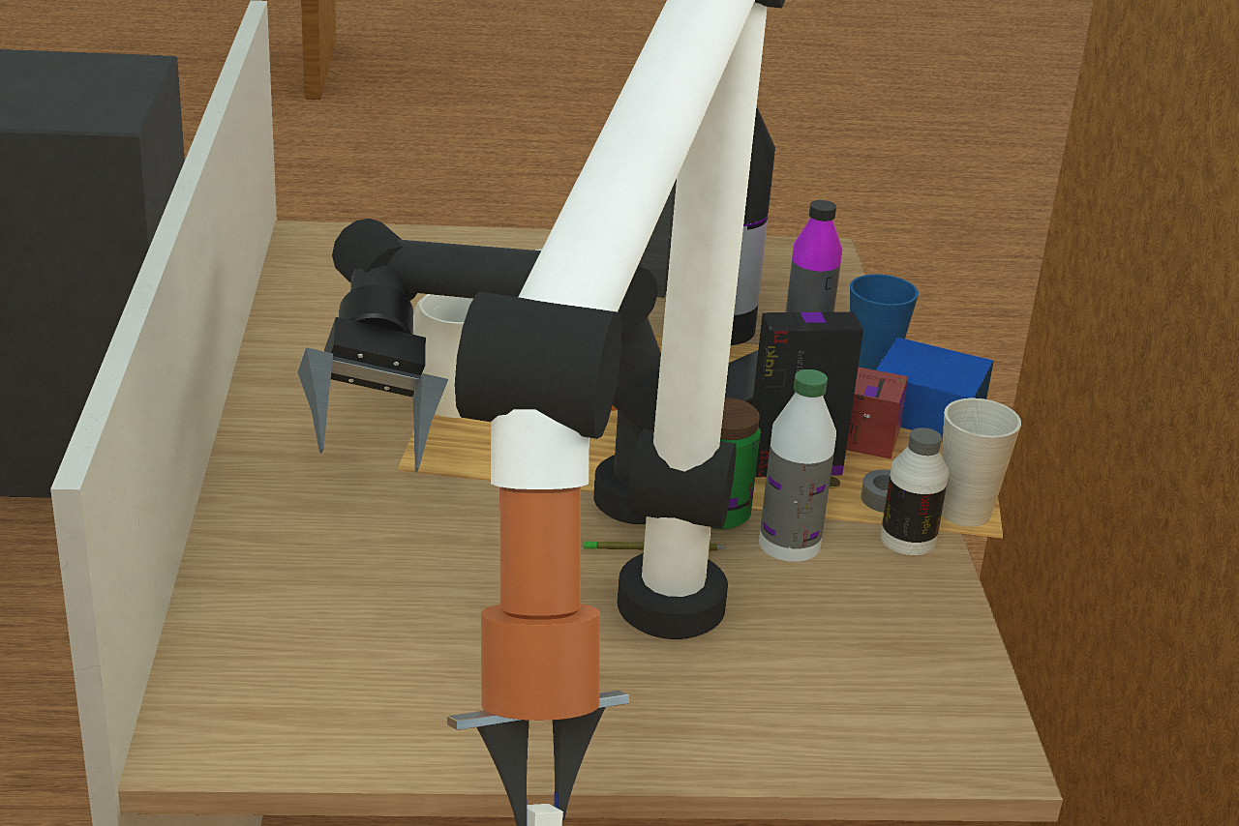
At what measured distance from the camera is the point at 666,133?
116.7 cm

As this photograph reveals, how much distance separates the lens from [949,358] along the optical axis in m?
1.967

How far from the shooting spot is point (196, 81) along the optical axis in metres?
4.584

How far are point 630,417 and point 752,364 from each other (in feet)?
1.206

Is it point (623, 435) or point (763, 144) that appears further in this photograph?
point (763, 144)

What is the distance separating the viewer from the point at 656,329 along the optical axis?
6.935ft

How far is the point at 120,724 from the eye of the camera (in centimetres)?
140.4

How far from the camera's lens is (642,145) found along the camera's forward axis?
1.150 metres

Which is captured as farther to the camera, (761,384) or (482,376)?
(761,384)

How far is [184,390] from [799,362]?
59.5cm

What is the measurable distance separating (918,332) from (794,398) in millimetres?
2014

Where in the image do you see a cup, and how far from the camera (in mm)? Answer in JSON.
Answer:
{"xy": [881, 313], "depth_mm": 1995}

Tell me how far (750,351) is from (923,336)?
62.97 inches

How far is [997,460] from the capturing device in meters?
1.739

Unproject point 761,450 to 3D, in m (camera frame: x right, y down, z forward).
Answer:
(0.145, 0.038, 1.825)

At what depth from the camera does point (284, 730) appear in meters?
1.469

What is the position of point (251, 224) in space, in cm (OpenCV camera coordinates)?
(-43.0, -22.0, 208.3)

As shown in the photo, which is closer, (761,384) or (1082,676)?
(761,384)
